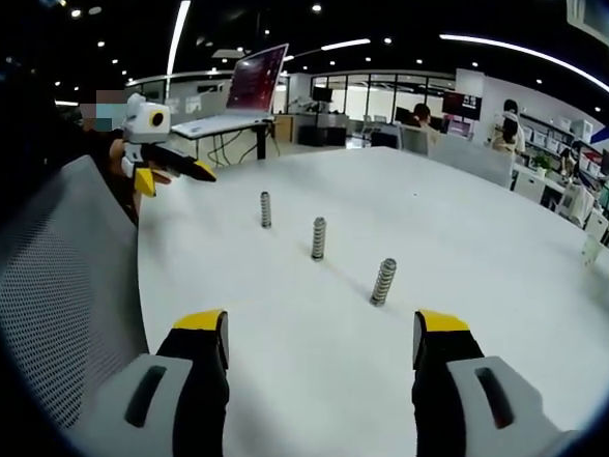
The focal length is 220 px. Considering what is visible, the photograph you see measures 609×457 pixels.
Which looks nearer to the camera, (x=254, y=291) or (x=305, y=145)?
(x=254, y=291)

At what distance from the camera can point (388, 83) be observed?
4.51m

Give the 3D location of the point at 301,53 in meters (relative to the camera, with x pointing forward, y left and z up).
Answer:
(4.024, 0.115, 4.194)

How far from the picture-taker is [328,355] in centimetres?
16.8

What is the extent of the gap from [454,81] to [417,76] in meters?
0.99

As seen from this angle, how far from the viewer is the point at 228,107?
2.390ft

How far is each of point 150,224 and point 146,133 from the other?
17.6 centimetres

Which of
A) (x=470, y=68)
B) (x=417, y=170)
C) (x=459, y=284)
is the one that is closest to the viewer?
(x=459, y=284)

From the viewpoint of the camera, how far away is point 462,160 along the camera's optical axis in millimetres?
884

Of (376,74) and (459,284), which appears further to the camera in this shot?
(376,74)

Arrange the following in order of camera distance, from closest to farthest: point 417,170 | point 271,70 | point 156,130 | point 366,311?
point 366,311
point 156,130
point 271,70
point 417,170

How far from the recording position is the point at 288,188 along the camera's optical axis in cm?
51.1

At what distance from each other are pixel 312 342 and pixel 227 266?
0.15m

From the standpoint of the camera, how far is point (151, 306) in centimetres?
19.4

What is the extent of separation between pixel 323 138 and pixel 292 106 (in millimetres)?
1231

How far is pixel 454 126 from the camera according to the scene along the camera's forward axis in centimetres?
254.3

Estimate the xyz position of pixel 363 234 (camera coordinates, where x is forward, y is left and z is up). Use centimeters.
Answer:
(34.1, -9.3, -1.0)

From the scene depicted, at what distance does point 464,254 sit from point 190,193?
1.920 ft

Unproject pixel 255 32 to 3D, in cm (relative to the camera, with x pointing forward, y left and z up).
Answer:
(316.1, 112.1, 413.1)

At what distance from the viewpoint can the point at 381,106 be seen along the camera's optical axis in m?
4.86

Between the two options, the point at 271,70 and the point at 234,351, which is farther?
the point at 271,70

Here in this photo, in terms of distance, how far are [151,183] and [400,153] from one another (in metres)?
1.12

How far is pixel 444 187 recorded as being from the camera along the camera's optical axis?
59.0 centimetres
